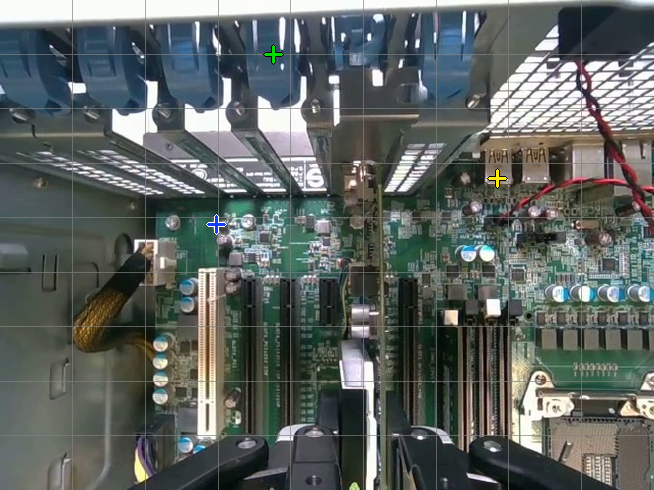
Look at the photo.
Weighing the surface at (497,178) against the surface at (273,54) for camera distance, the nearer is the surface at (273,54).
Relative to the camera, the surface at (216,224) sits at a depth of 218 mm.
